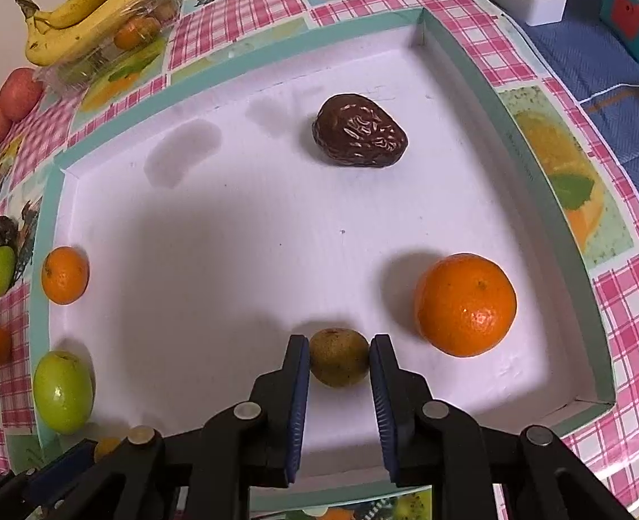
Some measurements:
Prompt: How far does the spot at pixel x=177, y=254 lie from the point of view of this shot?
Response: ~18.0 centimetres.

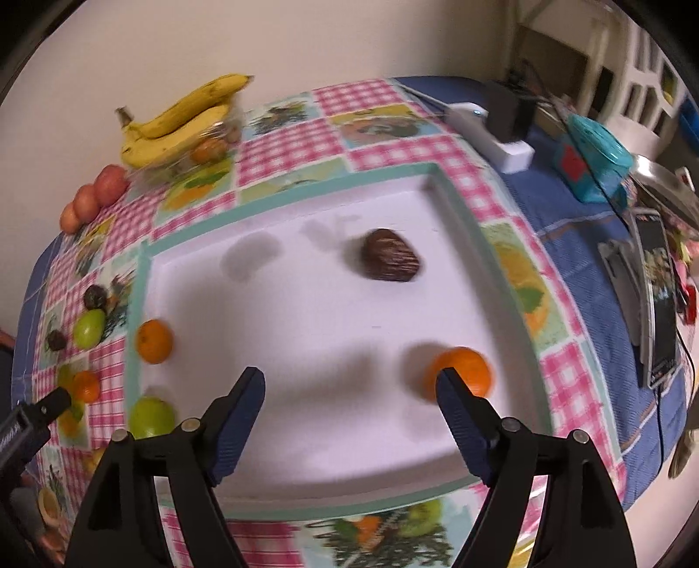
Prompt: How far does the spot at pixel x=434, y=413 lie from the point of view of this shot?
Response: ~15.1 centimetres.

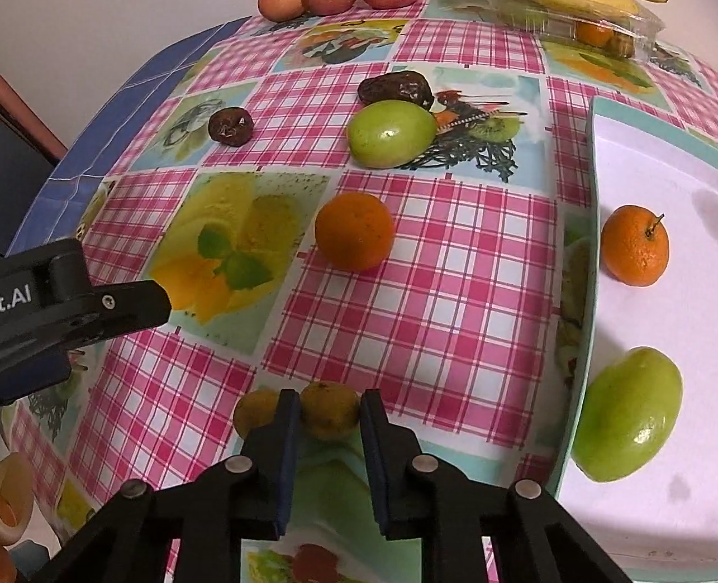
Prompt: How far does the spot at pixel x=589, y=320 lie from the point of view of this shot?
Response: ~10.4 centimetres.

